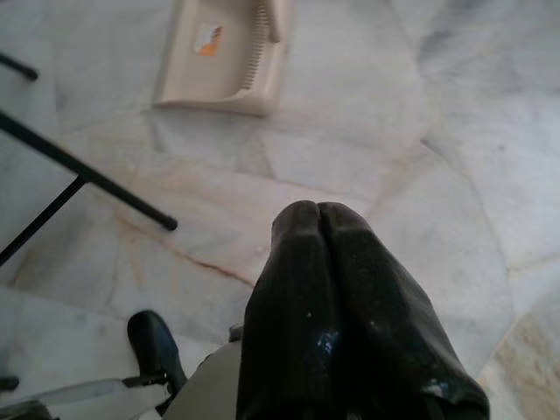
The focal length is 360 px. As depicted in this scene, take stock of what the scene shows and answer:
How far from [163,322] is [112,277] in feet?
0.41

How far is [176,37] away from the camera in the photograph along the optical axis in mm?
674

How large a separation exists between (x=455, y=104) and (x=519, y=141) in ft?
0.41

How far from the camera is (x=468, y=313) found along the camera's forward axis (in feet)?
1.93

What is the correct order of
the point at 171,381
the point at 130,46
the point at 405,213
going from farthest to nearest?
the point at 130,46 > the point at 405,213 > the point at 171,381

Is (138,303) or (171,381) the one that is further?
(138,303)

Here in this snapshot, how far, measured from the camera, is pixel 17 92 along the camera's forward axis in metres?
0.76

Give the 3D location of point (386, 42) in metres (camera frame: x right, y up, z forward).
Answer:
(0.194, 0.305, 0.653)

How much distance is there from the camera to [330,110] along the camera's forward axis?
2.122ft

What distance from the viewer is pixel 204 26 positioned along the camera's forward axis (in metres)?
0.67

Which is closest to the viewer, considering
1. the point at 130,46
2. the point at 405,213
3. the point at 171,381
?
the point at 171,381

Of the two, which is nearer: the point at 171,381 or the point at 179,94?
the point at 171,381

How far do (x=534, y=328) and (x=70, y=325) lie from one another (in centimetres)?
80.3

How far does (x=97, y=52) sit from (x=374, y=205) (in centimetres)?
65.1

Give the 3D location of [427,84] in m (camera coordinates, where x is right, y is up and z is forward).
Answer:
(0.264, 0.223, 0.640)

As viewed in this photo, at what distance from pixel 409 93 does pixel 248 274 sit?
436 millimetres

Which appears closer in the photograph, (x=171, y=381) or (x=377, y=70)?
(x=171, y=381)

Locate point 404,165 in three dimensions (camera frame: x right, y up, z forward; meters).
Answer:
(0.218, 0.073, 0.627)

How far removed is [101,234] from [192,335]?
0.829 ft

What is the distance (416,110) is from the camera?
636 mm

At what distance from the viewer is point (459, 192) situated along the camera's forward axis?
615 millimetres

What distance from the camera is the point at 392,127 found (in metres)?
0.64

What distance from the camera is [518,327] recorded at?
0.58 m
